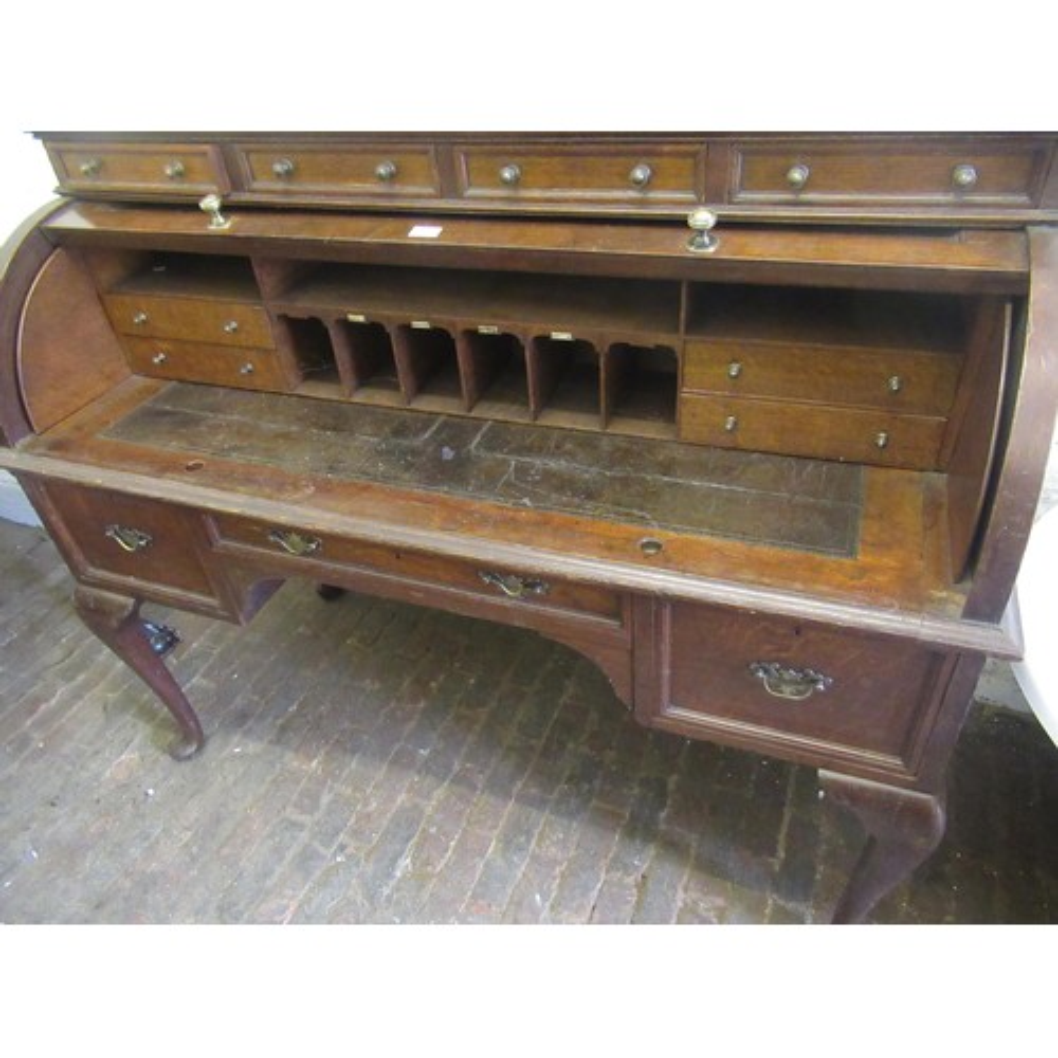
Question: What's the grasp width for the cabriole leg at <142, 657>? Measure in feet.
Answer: The span of the cabriole leg at <142, 657> from edge to edge is 0.3 ft.

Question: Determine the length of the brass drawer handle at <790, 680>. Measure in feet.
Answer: In the real world, the longest dimension of the brass drawer handle at <790, 680> is about 0.3 ft.

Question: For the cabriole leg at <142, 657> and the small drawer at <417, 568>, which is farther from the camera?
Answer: Of the pair the cabriole leg at <142, 657> and the small drawer at <417, 568>, the one farther out is the cabriole leg.

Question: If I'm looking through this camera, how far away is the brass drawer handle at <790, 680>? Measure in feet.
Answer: In this image, the depth of the brass drawer handle at <790, 680> is roughly 4.3 ft.

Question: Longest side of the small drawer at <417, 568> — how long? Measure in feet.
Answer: The longest visible dimension of the small drawer at <417, 568> is 1.9 ft.

